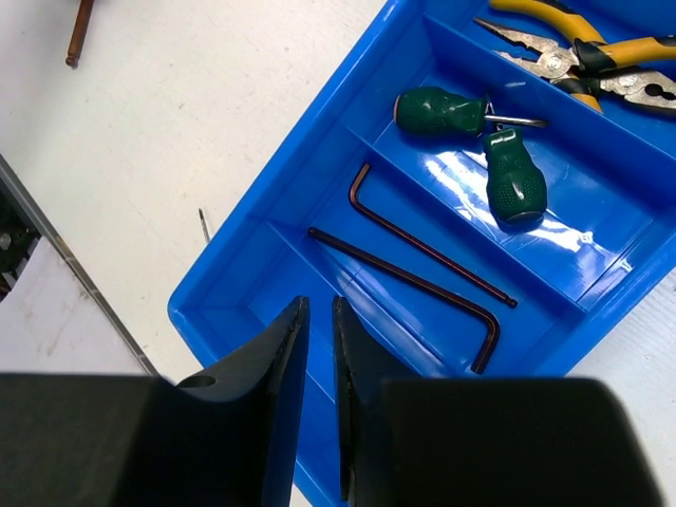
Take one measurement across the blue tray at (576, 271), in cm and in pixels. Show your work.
True size: about 19.3 cm
Opposite edges: (279, 150), (568, 368)
Size in the image = sqrt((568 - 279)^2 + (368 - 150)^2) = 362 px
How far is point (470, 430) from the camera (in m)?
0.031
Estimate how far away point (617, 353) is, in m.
0.244
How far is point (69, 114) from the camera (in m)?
0.465
